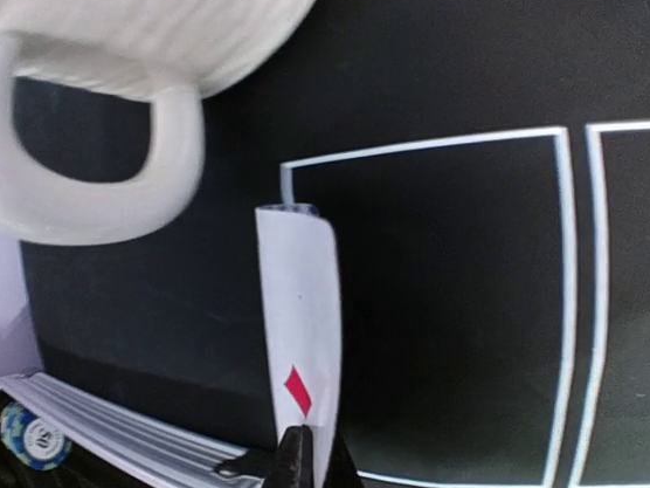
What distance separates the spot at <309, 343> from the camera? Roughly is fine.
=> 9 centimeters or so.
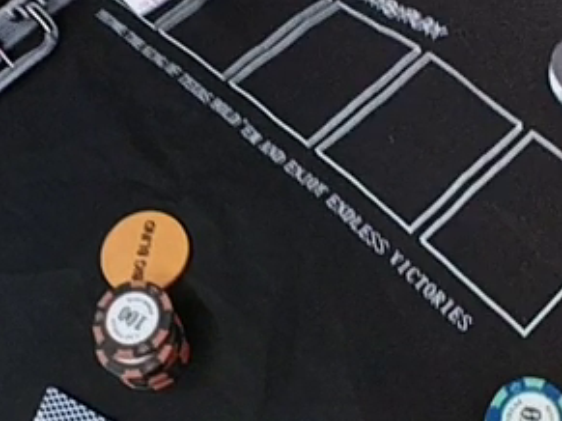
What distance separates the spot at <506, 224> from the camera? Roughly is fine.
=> 32 centimeters or so.
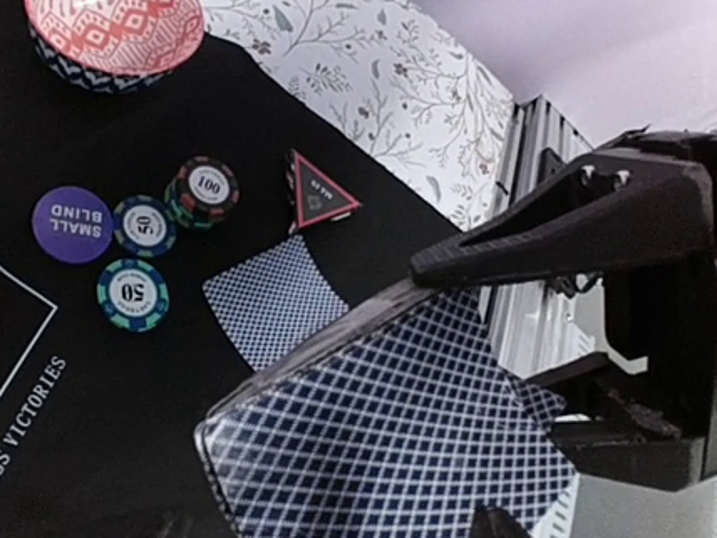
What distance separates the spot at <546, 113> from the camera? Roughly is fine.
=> 72 centimeters or so.
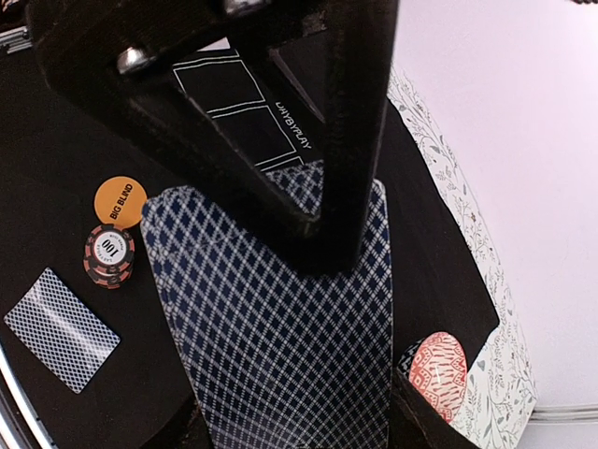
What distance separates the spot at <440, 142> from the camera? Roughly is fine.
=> 57 centimeters or so.
